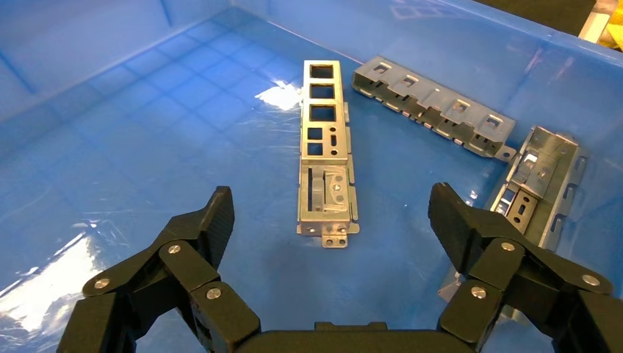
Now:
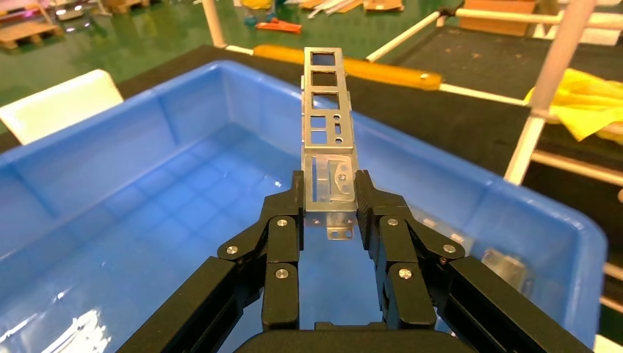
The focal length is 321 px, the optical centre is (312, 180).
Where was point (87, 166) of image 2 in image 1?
[66, 34]
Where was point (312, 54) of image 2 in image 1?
moved
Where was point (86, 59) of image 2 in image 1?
out of view
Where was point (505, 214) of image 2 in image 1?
[561, 81]
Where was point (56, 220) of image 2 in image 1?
[36, 97]
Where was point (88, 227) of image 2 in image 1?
[74, 107]
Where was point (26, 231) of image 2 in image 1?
[2, 105]
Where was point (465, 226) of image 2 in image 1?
[506, 105]
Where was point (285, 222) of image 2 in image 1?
on the gripper
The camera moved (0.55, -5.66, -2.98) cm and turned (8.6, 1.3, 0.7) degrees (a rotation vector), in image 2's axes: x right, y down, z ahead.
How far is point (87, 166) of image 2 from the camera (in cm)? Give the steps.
Same point in image 1: (66, 34)
Lens distortion: small
Without the rotation = (66, 34) rotated by (-8.6, -1.3, -0.7) degrees = (67, 90)
Shift in y = 90 - 166 = -76 px
Pixels from centre = 90 - 180 = -90 px
Depth = (focal length · move down - pixels from centre · move ahead) / shift = (321 · (-5.66) - (-90) · (-2.98)) / (-76) = (-1816.86 - 268.2) / (-76) = -2085.06 / (-76) = 27.4 cm
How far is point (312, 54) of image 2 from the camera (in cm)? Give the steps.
Same point in image 1: it moved, so can't triangulate
Depth ≈ 22.9 cm
